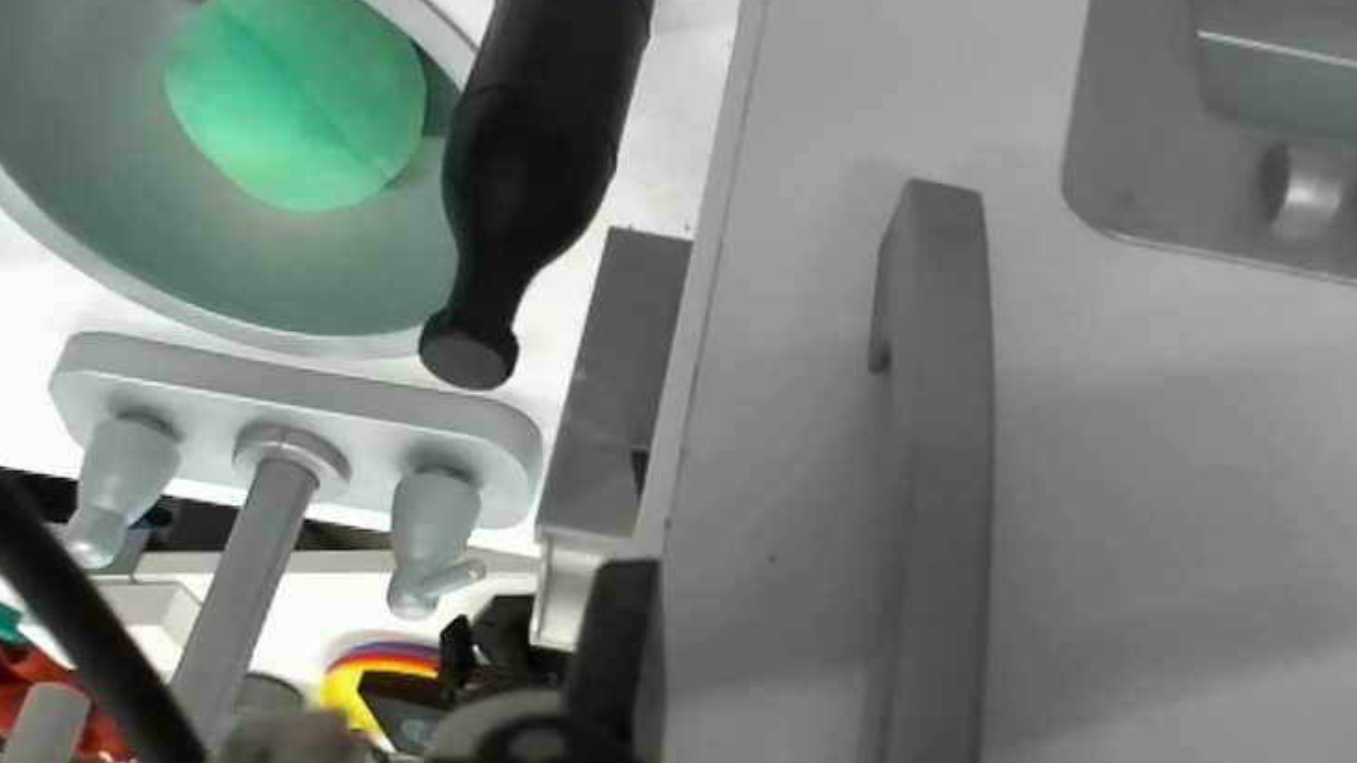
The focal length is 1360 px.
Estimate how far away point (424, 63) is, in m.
0.38
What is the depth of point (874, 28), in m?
0.26
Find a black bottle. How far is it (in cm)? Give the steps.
Position in the image: (543, 106)
Edges: (448, 136), (609, 177)
Apparent span = sqrt((609 - 448)^2 + (177 - 136)^2) = 166 px
Actual span ≈ 3.2 cm
Depth = focal length * actual span / apparent span = 1360 * 3.2 / 166 = 26.2 cm
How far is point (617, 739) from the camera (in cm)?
12.3
